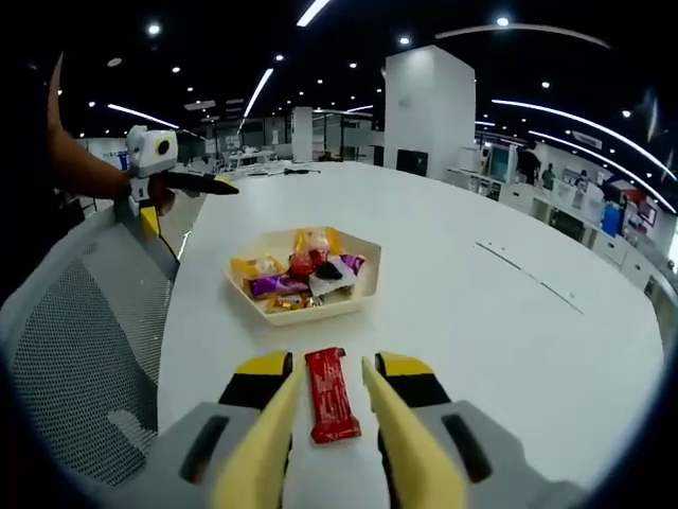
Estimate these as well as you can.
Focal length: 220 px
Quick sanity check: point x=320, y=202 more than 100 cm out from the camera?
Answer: no
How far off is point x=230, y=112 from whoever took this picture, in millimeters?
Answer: Estimated at 5029 mm.
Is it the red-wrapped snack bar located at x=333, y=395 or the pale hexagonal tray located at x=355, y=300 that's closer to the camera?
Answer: The red-wrapped snack bar is closer.
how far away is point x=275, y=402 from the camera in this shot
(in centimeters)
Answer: It's roughly 6.3 cm from the lens.
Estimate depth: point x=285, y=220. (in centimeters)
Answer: Approximately 51.5 cm.
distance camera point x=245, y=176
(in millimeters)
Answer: Point x=245, y=176 sits about 1167 mm away.
